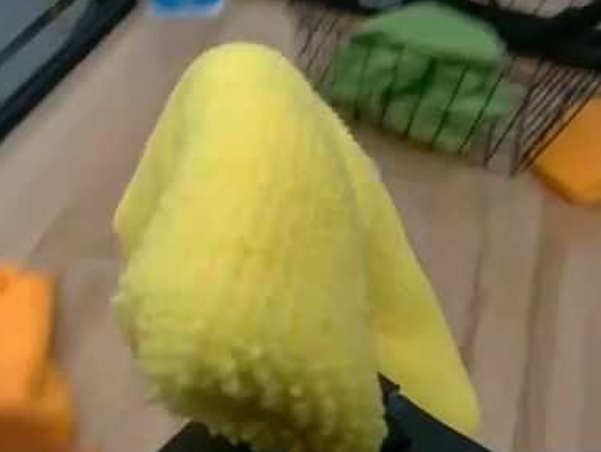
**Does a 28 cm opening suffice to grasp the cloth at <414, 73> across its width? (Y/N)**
Y

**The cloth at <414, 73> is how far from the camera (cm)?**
49.8

